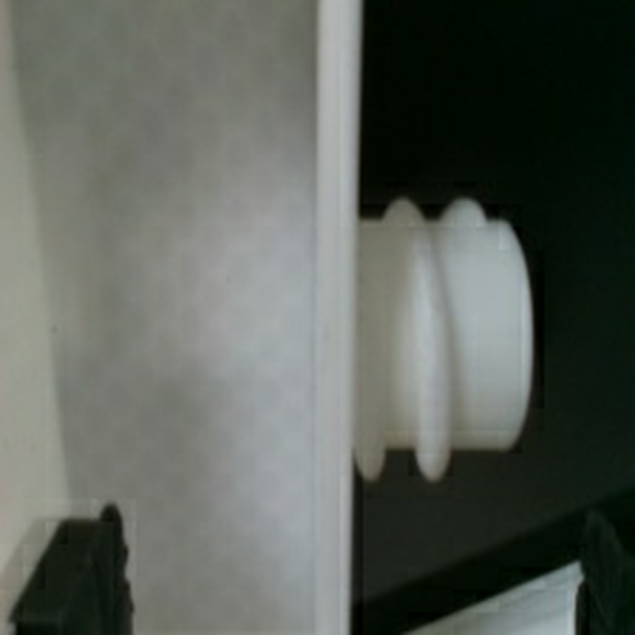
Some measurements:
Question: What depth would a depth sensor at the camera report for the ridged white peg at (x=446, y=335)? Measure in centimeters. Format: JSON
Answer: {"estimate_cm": 6.6}

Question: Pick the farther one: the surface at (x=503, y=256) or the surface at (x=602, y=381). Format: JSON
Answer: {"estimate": "surface at (x=602, y=381)"}

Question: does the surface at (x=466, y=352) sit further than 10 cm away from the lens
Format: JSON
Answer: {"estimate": false}

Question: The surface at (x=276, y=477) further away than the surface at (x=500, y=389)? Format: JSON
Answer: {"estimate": true}

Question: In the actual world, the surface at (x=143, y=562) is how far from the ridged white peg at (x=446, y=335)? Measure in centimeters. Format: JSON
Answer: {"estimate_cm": 8.4}

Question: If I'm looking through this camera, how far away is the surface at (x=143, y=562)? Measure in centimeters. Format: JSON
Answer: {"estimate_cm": 11.2}

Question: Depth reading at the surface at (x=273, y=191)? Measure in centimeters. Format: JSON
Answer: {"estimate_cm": 9.5}

